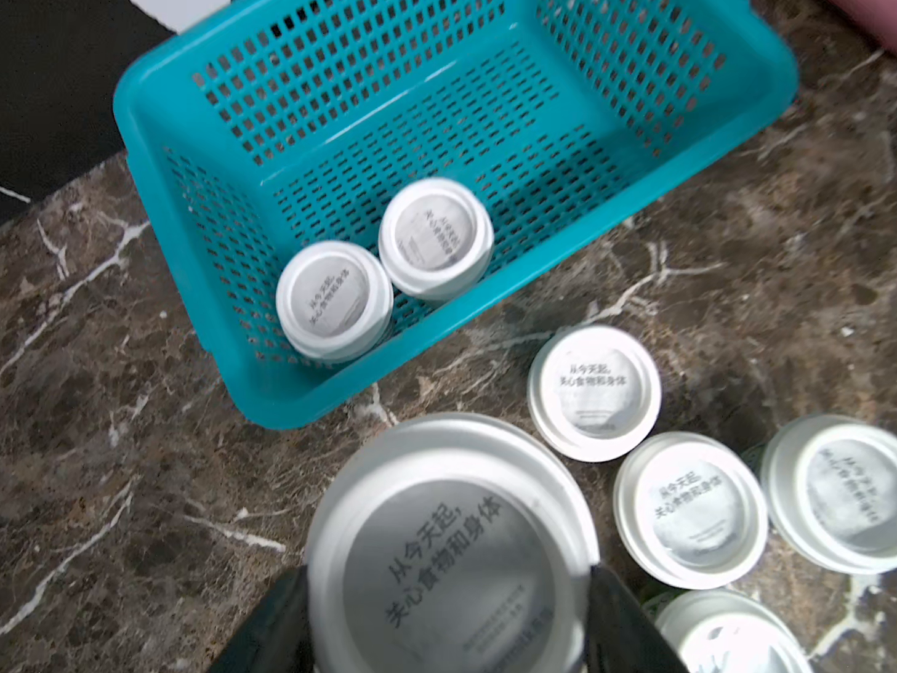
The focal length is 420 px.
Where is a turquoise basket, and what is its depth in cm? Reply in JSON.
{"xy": [571, 100], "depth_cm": 35.4}
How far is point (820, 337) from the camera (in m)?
0.292
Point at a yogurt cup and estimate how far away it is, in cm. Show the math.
Location: (452, 541)
Edge pixels: (308, 573), (588, 573)
Span in the image = 588 - 308 = 280 px
Actual span: about 6.1 cm
Depth = focal length * actual span / span in the image = 420 * 6.1 / 280 = 9.2 cm
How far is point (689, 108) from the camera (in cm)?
28.0
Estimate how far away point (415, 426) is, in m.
0.099
